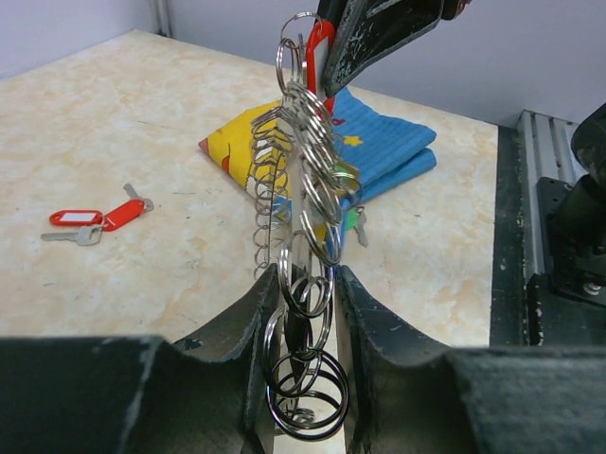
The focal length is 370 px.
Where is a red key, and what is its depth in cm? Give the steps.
Position in the image: (129, 210)
Opposite edges: (103, 226), (144, 202)
Apparent span = sqrt((144 - 103)**2 + (226 - 202)**2) = 48 px
Physical span ~ 4.5 cm
Distance from the camera = focal length * physical span / apparent span = 370 * 4.5 / 48 = 34.7 cm
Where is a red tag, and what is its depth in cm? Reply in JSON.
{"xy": [320, 40], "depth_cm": 15.1}
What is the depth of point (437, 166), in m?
0.491
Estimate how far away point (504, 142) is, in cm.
59.0
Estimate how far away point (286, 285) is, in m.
0.123
